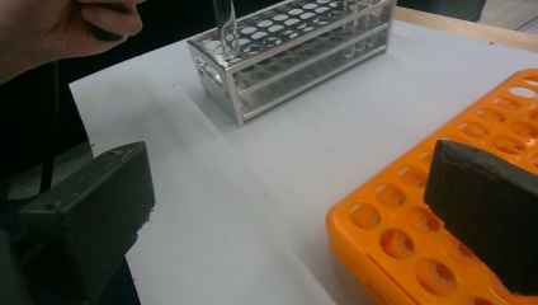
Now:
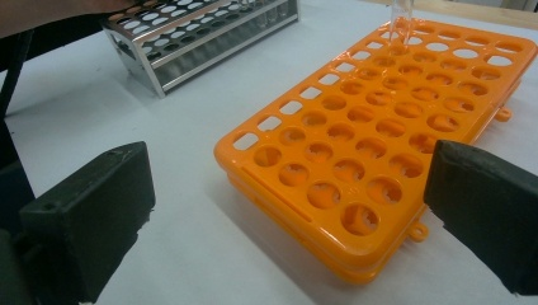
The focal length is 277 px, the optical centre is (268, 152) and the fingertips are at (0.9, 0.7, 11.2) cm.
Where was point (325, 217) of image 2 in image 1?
out of view
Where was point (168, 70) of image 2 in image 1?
[251, 99]
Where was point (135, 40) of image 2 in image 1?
[228, 69]
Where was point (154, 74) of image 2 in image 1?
[238, 103]
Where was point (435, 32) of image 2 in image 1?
out of view
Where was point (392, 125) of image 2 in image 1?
out of view
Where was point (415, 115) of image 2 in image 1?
out of view
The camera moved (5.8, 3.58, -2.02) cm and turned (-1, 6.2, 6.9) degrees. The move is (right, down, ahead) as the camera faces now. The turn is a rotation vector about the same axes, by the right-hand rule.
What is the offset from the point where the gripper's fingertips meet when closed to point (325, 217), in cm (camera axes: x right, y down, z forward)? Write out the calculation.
Match in image 1: out of view, so can't triangulate
Depth ~ 14.0 cm
Right of the camera = (x - centre x) * depth / focal length = (325 - 268) * 14.0 / 277 = 2.9 cm
Down from the camera = (y - centre y) * depth / focal length = (217 - 152) * 14.0 / 277 = 3.3 cm
Offset = (right, down, depth) - fingertips = (2.9, 3.3, 14.0) - (0.9, 0.7, 11.2) = (2.0, 2.6, 2.8) cm
If I closed now, would that point be between the fingertips? no
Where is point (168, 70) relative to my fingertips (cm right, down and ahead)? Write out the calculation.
Match in image 1: (251, 99)
Lens distortion: small
Corrected for the turn = (251, 99) rotated by (1, -6.2, -6.9) degrees = (214, 98)
Shift in x = 214 - 168 = 46 px
Pixels from centre = 214 - 268 = -54 px
Depth = (focal length * move right - pixels from centre * move ahead) / shift = (277 * 5.8 - (-54) * (-2.02)) / 46 = (1606.6 - 109.08) / 46 = 1497.52 / 46 = 32.6 cm
Right of the camera = (x - centre x) * depth / focal length = (168 - 268) * 32.6 / 277 = -11.8 cm
Down from the camera = (y - centre y) * depth / focal length = (70 - 152) * 32.6 / 277 = -9.7 cm
Offset = (right, down, depth) - fingertips = (-11.8, -9.7, 32.6) - (0.9, 0.7, 11.2) = (-12.7, -10.4, 21.4) cm
If I closed now, would that point be between the fingertips? no
